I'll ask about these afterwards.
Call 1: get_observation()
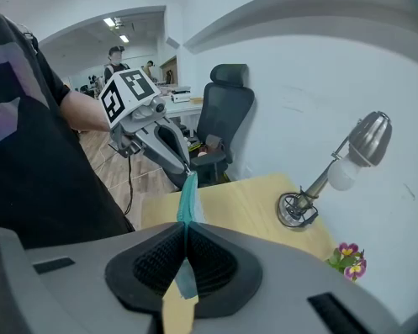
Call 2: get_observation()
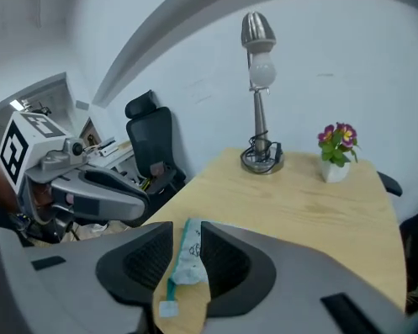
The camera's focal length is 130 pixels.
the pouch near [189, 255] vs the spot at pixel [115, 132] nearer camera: The pouch near [189, 255].
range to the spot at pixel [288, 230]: 0.8 ft.
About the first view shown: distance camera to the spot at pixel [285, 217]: 1.3 ft.
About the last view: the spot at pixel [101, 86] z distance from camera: 2.9 ft.
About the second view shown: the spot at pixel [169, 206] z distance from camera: 1.2 ft.
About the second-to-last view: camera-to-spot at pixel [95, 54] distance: 7.1 ft.
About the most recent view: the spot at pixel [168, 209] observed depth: 1.1 ft.
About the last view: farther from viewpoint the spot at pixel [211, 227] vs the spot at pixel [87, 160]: The spot at pixel [87, 160].
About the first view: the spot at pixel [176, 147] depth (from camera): 0.7 ft.
